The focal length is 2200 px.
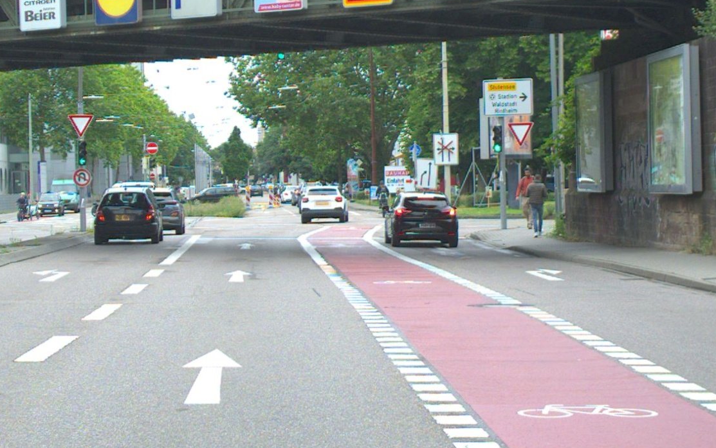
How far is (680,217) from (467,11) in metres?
7.66

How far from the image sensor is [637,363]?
18166mm

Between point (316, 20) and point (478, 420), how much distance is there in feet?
121

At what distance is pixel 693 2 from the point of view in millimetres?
46469

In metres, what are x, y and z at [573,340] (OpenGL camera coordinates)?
(2.01, -1.08, -20.73)

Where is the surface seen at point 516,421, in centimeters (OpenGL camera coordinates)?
(99, -123, -1391)

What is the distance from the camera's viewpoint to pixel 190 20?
49.0 m

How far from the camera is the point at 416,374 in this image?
17.2 meters

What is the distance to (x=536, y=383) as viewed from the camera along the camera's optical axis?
16.5 metres

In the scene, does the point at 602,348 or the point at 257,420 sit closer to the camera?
the point at 257,420

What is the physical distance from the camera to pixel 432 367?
58.9ft

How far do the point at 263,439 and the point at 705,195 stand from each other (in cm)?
3110

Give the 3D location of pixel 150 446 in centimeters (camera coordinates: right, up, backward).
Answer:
(-119, -127, -1260)

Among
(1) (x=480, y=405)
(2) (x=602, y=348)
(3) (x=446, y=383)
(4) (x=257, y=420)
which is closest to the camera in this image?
(4) (x=257, y=420)

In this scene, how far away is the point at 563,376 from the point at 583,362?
4.62 feet

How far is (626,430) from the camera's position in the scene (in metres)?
13.4

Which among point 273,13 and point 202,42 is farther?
point 202,42

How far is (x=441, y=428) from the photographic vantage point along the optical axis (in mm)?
13590

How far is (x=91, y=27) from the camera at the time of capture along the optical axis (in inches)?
1986

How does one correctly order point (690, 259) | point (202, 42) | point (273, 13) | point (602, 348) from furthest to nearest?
point (202, 42) → point (273, 13) → point (690, 259) → point (602, 348)

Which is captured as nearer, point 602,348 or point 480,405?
point 480,405

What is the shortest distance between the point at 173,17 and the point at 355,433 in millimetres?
36551

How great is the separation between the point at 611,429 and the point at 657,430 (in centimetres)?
28
